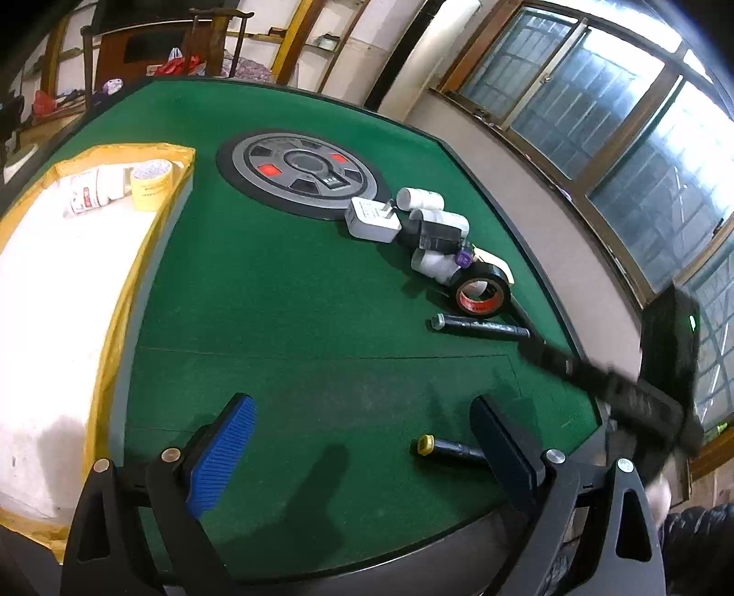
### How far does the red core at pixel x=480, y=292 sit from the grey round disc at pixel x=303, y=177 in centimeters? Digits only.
23.3

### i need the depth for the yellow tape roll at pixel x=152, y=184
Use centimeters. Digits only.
15.8

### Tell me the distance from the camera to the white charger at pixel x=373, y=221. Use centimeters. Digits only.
25.3

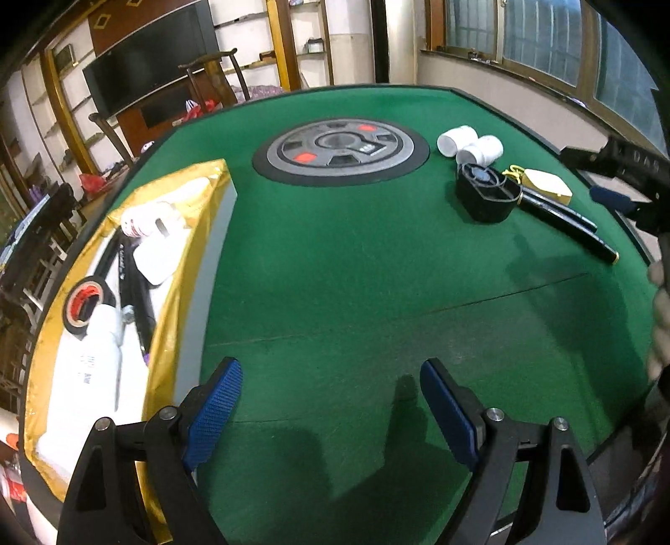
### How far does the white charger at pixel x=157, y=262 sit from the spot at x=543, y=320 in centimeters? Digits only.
28.6

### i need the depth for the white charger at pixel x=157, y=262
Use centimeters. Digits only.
16.4

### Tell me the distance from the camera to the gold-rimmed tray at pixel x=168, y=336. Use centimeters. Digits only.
10.0

